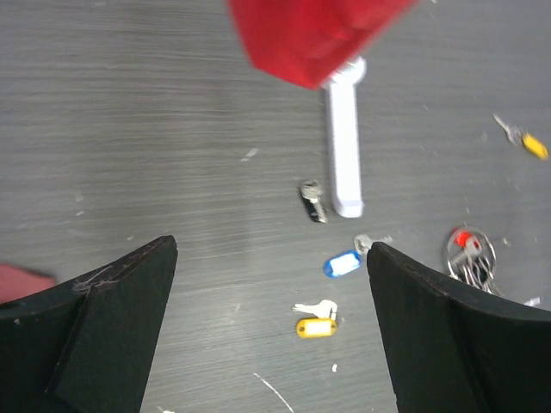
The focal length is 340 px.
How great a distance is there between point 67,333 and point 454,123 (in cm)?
50.9

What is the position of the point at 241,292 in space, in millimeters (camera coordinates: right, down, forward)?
(-38, 94, 376)

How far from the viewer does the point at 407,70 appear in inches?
17.80

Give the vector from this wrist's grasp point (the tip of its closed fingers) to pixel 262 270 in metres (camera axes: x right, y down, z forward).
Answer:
(-0.013, 0.054, 0.234)

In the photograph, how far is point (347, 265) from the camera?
1.323ft

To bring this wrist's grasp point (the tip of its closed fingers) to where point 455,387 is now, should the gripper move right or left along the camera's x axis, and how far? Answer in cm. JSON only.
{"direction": "right", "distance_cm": 4.4}

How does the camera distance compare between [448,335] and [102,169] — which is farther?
[102,169]

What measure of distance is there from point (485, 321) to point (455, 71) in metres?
0.50

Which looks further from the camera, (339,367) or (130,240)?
(339,367)

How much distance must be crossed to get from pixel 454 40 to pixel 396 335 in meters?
0.51

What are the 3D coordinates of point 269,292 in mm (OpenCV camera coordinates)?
(-8, 97, 383)

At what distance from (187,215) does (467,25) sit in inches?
18.84

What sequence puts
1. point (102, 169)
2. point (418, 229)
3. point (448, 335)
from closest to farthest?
point (448, 335) → point (102, 169) → point (418, 229)

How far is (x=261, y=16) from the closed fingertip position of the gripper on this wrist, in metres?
0.16

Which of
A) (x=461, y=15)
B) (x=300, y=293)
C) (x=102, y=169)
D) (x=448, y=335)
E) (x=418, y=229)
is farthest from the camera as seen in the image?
(x=461, y=15)

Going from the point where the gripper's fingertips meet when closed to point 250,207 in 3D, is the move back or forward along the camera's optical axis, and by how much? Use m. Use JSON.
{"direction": "forward", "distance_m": 0.236}

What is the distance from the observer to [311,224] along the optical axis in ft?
1.32

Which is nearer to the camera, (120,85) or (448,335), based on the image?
(448,335)

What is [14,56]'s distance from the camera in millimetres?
340

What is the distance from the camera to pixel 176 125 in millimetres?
373

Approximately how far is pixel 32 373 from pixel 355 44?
228mm

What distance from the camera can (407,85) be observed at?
45.0 centimetres

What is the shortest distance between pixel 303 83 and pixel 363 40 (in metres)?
0.07

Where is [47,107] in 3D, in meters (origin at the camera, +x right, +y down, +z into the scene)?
(-0.235, -0.104, 0.343)

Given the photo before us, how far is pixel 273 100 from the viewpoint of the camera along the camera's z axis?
403mm

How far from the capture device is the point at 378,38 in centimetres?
44.6

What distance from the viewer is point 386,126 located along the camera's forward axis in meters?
0.44
